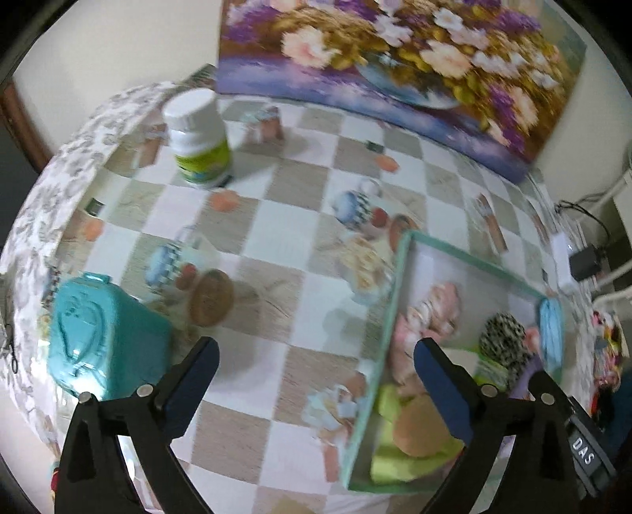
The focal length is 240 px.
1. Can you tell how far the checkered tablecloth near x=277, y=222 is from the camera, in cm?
23.5 centimeters or so.
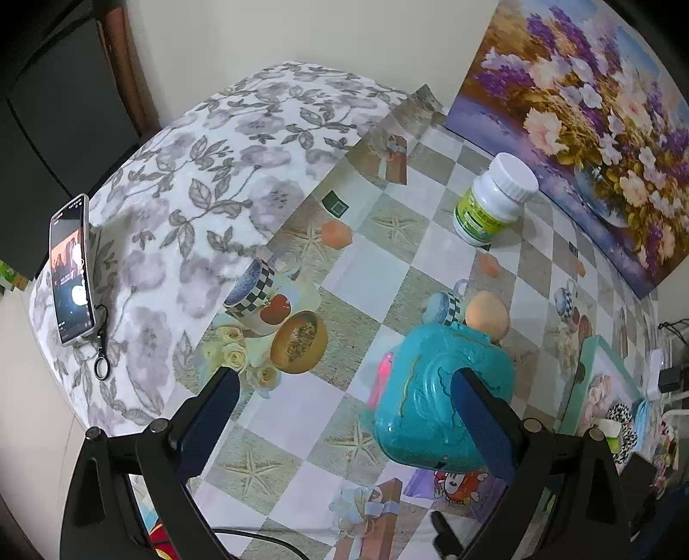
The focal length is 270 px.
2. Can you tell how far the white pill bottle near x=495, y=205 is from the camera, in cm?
20.8 centimeters or so.
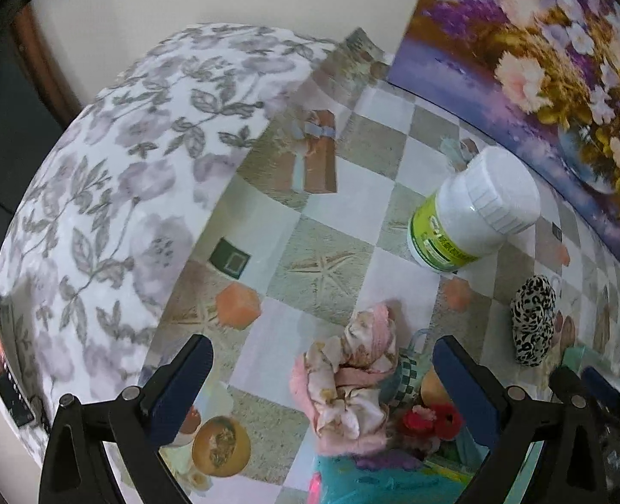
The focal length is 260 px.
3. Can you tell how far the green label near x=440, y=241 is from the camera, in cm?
15.6 centimeters or so.
